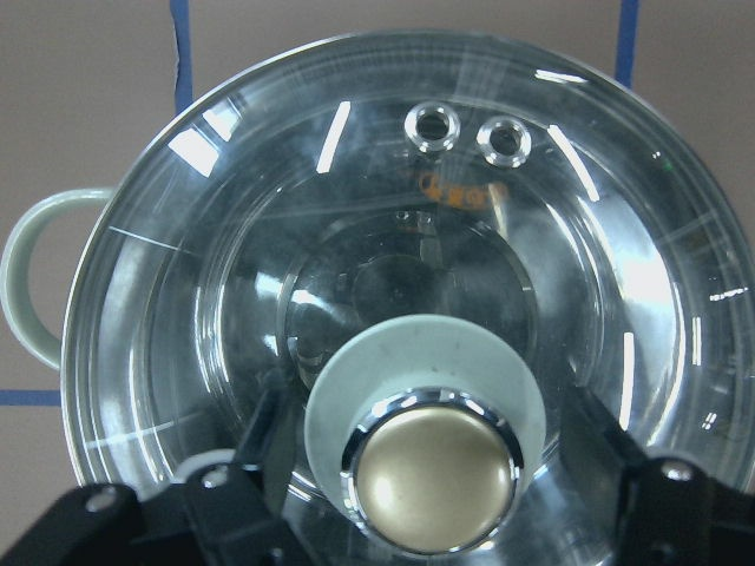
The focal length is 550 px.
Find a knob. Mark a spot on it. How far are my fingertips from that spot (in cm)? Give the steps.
Where the fingertips would meet: at (426, 415), depth ≈ 15.9 cm
Knob: at (431, 478), depth ≈ 13.0 cm
Ahead = object depth − fingertip depth = 13.0 − 15.9 = -2.9 cm
Right of the fingertips ≈ -0.1 cm
Down from the fingertips ≈ 0.8 cm
Distance = √(ahead² + right² + down²) = √((-2.9)² + (-0.1)² + 0.8²) = 3.0 cm
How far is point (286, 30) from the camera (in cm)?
29.5
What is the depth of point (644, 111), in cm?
16.7
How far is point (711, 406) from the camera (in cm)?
19.2
